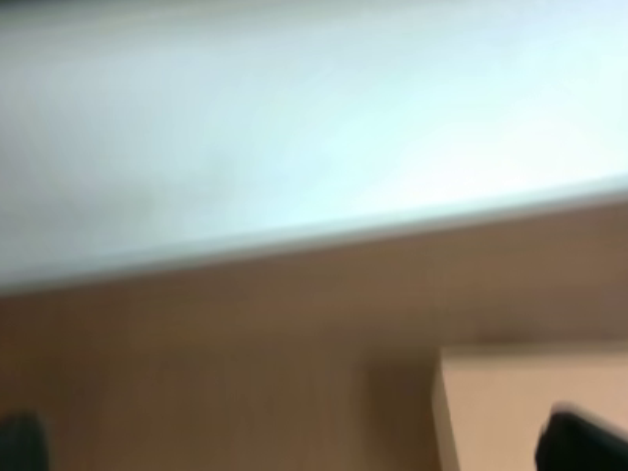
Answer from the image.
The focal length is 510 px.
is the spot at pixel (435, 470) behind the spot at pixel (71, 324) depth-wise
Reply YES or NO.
NO
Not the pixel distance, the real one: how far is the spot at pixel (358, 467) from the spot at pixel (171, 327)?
My estimate is 31.9 cm.
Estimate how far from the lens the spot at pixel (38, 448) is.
Roughly 9.0 cm from the viewpoint.
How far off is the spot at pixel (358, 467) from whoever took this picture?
It's 57.1 cm away.
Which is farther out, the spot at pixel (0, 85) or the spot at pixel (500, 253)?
Farther: the spot at pixel (500, 253)
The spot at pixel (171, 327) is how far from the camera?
Roughly 71.3 cm from the viewpoint.
